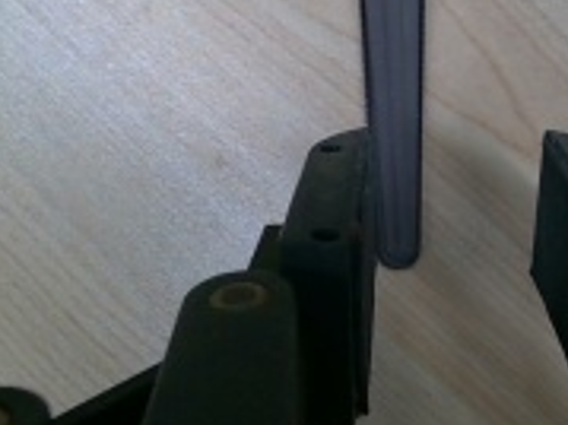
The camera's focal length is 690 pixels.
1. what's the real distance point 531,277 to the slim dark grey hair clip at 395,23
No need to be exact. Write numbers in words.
forty-nine millimetres
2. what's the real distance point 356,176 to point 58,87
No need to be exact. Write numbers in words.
sixty-eight millimetres
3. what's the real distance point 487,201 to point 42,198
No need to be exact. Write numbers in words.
eighty millimetres
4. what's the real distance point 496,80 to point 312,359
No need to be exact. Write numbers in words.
sixty-two millimetres
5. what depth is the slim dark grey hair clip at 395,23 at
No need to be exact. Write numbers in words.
one hundred ten millimetres
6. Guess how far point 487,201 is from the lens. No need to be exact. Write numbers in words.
one hundred sixteen millimetres
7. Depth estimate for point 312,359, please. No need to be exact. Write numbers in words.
seventy-seven millimetres
